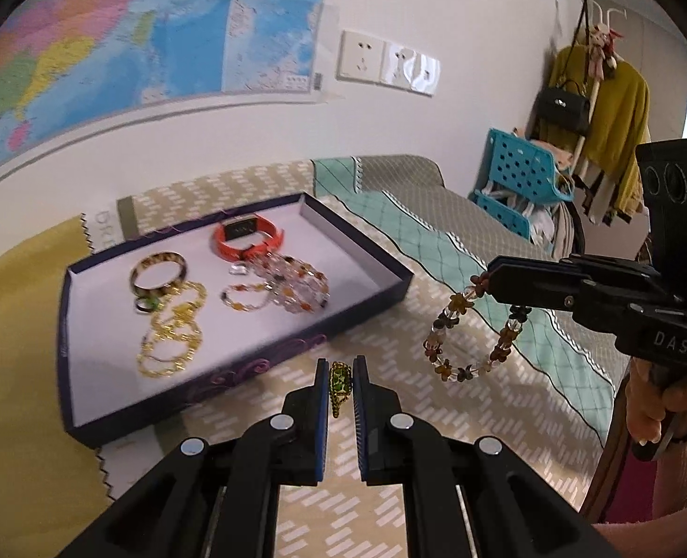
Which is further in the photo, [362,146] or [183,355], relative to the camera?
[362,146]

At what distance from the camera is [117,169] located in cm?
25.6

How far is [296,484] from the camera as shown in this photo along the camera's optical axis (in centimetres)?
6.4

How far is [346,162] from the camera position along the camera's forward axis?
0.47 metres

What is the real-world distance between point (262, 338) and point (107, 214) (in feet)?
0.86

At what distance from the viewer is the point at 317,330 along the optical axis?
0.20 metres

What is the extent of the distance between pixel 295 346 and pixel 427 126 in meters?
0.57

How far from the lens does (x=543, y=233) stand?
75.1cm

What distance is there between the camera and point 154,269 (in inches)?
9.60

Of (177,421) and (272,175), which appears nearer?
(177,421)

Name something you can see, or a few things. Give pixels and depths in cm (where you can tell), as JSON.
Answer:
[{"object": "blue plastic chair", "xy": [521, 183], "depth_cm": 71.1}, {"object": "dark blue tray", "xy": [366, 307], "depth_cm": 22.9}, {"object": "yellow cloth", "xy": [14, 370]}, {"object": "orange watch", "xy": [247, 239]}, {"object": "brown bangle", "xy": [159, 272]}]

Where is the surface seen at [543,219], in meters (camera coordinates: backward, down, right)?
(-0.791, -0.212, 0.676)

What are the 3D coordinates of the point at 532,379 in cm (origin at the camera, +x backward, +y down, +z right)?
(-21.3, 9.0, 17.7)

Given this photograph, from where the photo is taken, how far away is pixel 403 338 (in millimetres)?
235

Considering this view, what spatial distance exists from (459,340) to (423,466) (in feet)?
0.66

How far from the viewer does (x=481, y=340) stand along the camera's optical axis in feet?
0.80

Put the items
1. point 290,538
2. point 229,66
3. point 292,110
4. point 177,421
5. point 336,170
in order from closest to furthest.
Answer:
1. point 290,538
2. point 177,421
3. point 229,66
4. point 292,110
5. point 336,170

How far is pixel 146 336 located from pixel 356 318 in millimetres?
174
